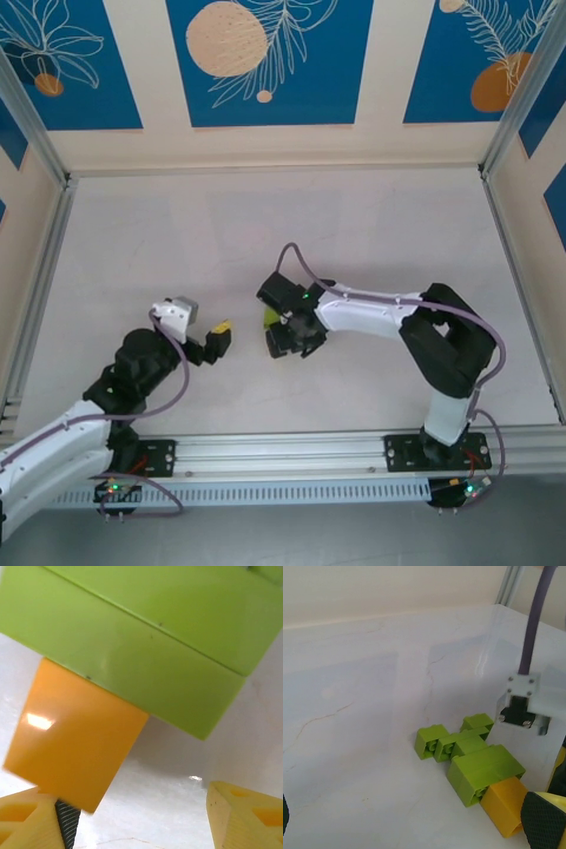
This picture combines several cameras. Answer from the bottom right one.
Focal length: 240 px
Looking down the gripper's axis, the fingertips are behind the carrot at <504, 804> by 9 cm.
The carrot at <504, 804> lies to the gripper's right.
